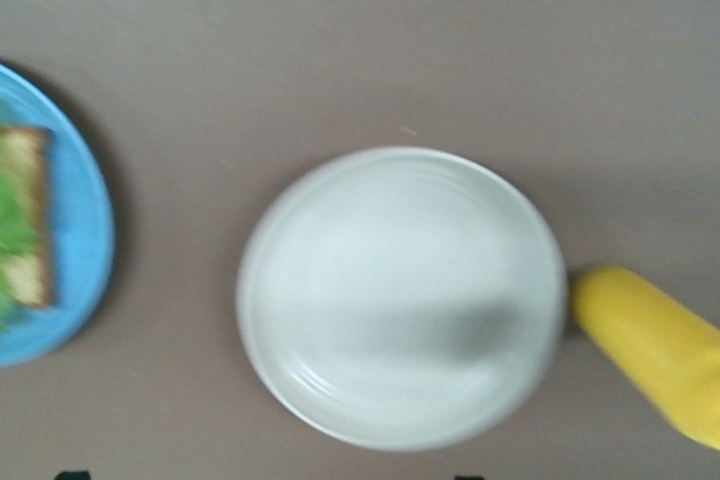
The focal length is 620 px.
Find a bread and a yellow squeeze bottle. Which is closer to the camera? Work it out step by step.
Bread: pixel (19, 159), depth ≈ 35.7 cm
Yellow squeeze bottle: pixel (719, 391), depth ≈ 27.5 cm
Depths: 27.5 < 35.7
Answer: yellow squeeze bottle
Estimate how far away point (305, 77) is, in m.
0.362
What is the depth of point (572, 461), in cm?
42.6
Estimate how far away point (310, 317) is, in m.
0.394
